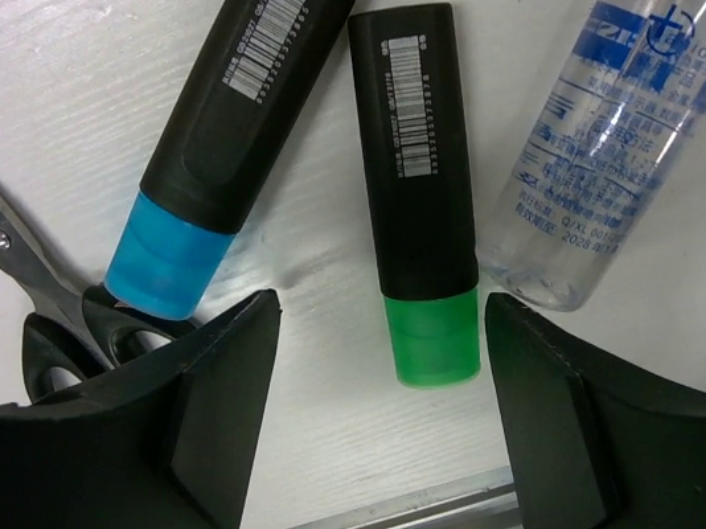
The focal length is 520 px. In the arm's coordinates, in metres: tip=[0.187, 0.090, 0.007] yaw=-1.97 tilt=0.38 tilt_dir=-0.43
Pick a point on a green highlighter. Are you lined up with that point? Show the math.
Green highlighter: pixel (403, 48)
Where the gripper would land: (380, 303)
Offset right in the picture ≈ 0.006 m
Offset up in the picture ≈ 0.070 m
Picture right, in the arm's axes = (cos(yaw), sin(yaw)) = (cos(-1.97), sin(-1.97)) = (-0.389, -0.921)
Picture up, in the arm's axes = (-sin(yaw), cos(yaw)) = (0.921, -0.389)
Move = offset right × picture right + offset up × picture up = 0.006 × (-0.389, -0.921) + 0.070 × (0.921, -0.389) = (0.062, -0.033) m
Target = tip + move = (0.187, 0.090) + (0.062, -0.033) = (0.249, 0.057) m
Distance to move = √(0.062² + (-0.033)²) = 0.070 m
Lined up (within 0.02 m)? 0.070 ≥ 0.02, so no
